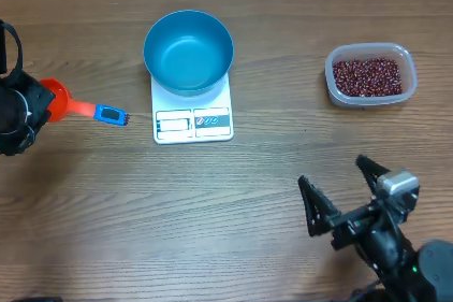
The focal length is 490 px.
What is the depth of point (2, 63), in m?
0.56
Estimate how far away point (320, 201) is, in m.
0.65
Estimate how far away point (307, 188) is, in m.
0.68
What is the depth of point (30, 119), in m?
0.63
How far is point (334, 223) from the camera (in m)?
0.62
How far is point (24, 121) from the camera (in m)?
0.62
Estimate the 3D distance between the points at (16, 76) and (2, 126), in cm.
9.9
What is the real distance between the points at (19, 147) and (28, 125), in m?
0.04
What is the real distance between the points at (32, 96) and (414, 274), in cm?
50.8
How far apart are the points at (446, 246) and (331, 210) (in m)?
0.14
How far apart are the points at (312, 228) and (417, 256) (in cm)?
14.8
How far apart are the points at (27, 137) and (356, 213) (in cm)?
44.1
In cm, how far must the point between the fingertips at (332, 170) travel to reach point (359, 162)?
4.8
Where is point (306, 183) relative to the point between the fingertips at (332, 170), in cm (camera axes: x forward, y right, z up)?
-2.6, -4.4, -1.6
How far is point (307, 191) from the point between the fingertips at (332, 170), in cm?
5.7
